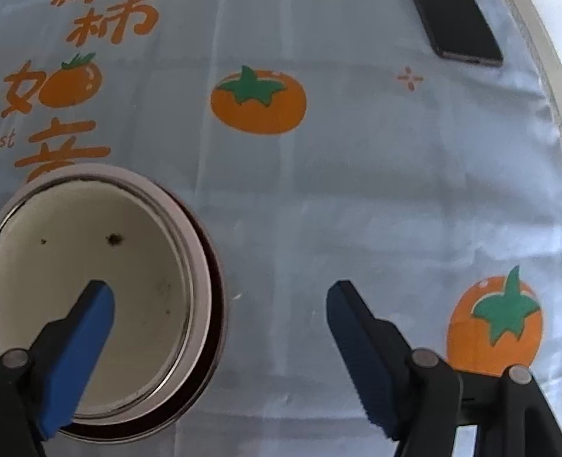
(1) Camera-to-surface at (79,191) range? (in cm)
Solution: 14.3 cm
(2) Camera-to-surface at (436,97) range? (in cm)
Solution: 23.9 cm
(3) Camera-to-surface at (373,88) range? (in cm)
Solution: 23.7 cm
